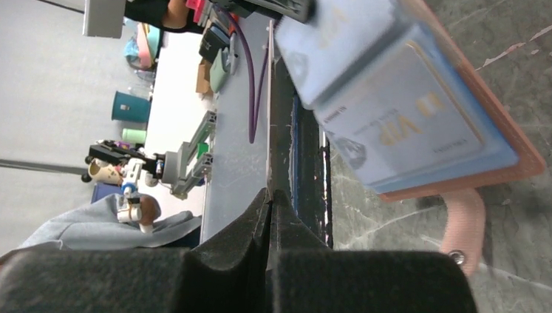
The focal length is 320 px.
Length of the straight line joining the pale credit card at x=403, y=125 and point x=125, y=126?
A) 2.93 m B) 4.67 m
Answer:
A
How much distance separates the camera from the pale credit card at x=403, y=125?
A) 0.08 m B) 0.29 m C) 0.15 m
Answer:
C
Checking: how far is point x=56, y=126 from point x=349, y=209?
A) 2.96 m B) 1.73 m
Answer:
A
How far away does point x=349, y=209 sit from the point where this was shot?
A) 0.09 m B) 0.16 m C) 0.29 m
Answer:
C
